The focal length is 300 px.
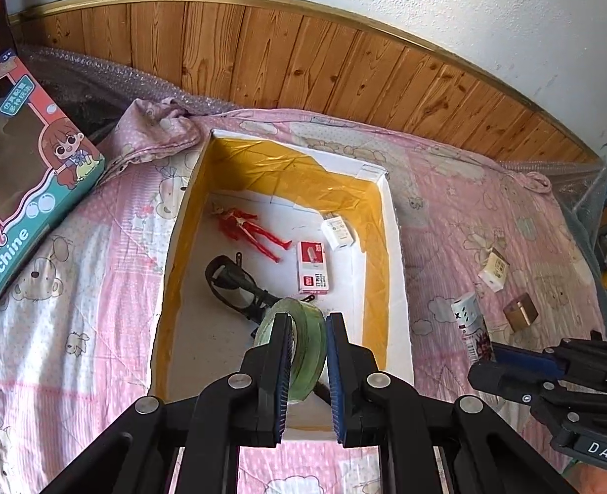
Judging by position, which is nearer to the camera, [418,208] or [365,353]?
[365,353]

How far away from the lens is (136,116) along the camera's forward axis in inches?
15.14

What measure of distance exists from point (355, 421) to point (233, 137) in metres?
0.33

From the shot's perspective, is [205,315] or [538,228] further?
[538,228]

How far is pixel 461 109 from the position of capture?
1.810ft

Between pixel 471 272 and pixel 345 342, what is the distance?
493mm

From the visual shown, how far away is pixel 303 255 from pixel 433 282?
223 mm

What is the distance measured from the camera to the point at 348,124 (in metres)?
0.56

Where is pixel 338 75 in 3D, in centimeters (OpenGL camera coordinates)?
(6.2, 30.5, -47.9)

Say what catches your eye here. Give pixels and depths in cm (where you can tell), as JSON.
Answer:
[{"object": "yellow-lined white cardboard box", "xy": [394, 254], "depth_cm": 31.9}, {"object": "greenish clear tape roll", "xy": [300, 343]}]

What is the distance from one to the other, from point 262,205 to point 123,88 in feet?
1.08

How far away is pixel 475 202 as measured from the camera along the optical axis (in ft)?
1.97

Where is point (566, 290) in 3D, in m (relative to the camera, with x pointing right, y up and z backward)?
(0.692, -0.119, -0.572)

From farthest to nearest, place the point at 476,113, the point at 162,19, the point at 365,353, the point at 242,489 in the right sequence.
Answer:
the point at 476,113 → the point at 162,19 → the point at 242,489 → the point at 365,353

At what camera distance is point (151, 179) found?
1.326 ft

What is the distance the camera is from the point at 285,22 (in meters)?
0.38

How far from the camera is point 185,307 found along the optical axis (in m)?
0.33

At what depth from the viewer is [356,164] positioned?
14.36 inches
